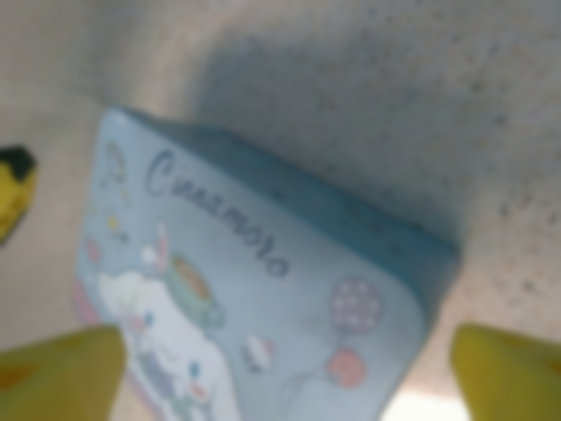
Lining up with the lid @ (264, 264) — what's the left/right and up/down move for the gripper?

Left by 0.7 centimeters / up by 0.6 centimeters

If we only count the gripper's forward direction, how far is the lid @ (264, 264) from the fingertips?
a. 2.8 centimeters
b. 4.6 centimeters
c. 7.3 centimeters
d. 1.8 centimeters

a. 2.8 centimeters

